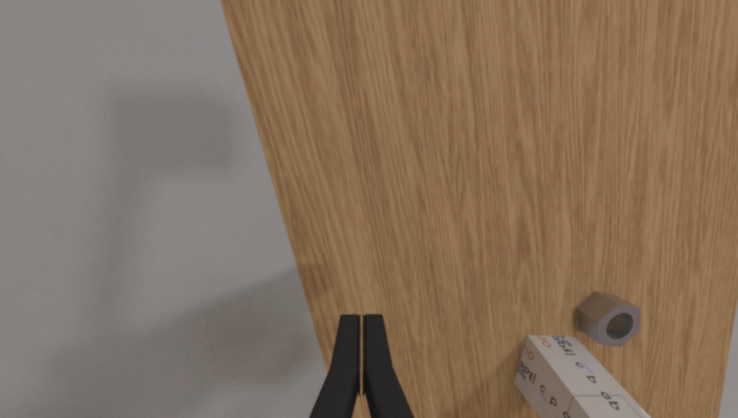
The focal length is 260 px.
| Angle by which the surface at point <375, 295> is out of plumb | 90 deg |
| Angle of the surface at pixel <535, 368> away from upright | 0 deg |
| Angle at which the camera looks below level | 76 deg |
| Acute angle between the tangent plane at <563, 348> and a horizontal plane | 78 deg |
